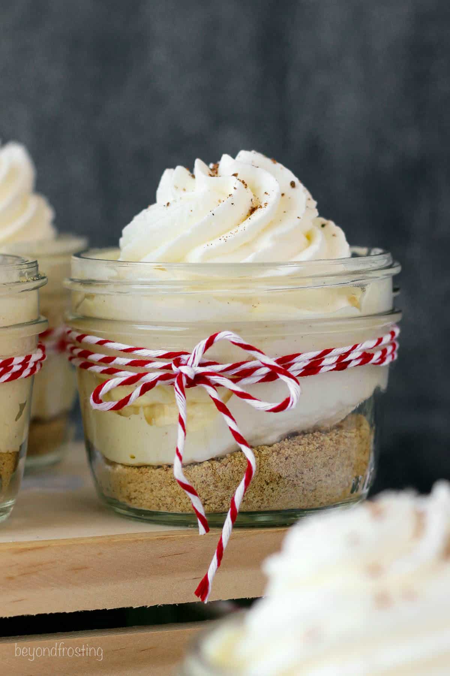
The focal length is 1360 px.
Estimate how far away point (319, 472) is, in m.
0.29
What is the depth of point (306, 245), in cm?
29.6
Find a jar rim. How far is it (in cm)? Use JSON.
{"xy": [228, 271], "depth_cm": 28.1}
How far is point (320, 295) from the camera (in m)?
0.29
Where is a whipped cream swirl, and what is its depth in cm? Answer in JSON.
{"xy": [231, 217], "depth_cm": 29.3}
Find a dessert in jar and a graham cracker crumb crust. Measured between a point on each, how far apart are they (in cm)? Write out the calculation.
Dessert in jar: pixel (264, 302), depth ≈ 28.2 cm
Graham cracker crumb crust: pixel (270, 483), depth ≈ 28.7 cm
Offset across the image ≈ 3.8 cm
Depth offset = 28.7 - 28.2 = 0.5 cm
Distance = √(offset across the image² + depth offset²) = √(3.8² + 0.5²) = 3.8 cm
